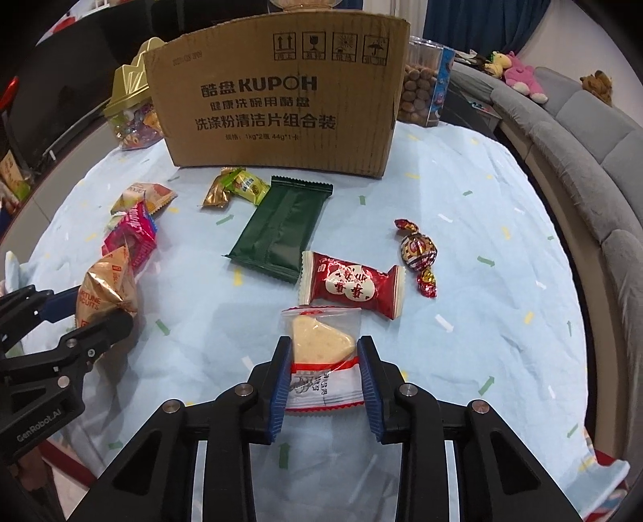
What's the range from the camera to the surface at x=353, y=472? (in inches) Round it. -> ~4 inches
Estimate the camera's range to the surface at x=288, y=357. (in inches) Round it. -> ~4 inches
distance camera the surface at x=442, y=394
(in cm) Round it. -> ~12 centimetres
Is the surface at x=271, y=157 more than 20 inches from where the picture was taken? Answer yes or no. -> no
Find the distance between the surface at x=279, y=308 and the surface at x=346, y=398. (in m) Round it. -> ~0.07 metres
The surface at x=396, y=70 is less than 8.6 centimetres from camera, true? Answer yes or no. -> no
